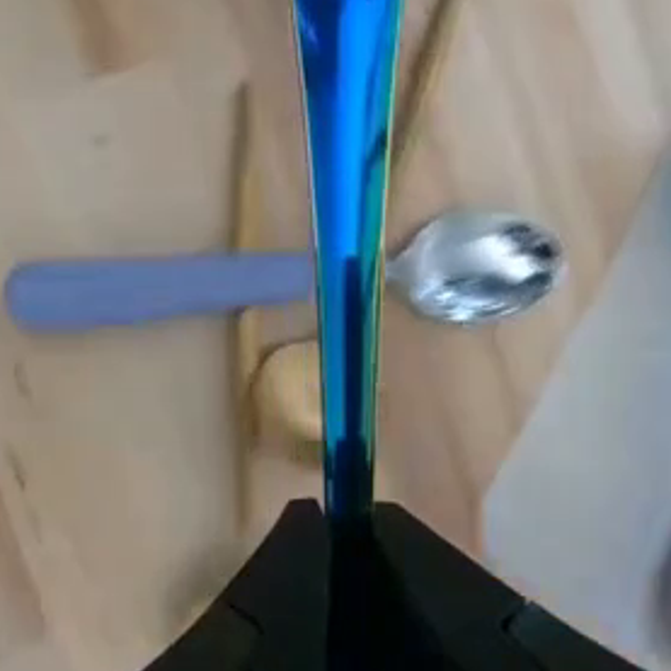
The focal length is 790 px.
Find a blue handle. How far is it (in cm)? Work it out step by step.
Location: (76, 294)
Endpoints: (158, 257), (161, 317)
Apparent size = sqrt((161 - 158)^2 + (317 - 257)^2) = 60 px
Physical size ≈ 1.6 cm
Distance = focal length * physical size / apparent size = 790 * 1.6 / 60 = 21.1 cm
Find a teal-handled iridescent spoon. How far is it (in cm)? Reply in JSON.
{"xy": [362, 76], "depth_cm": 8.8}
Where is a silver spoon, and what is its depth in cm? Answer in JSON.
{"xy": [478, 267], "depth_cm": 23.9}
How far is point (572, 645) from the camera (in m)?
0.067
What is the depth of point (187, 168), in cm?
22.5
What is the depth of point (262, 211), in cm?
23.2
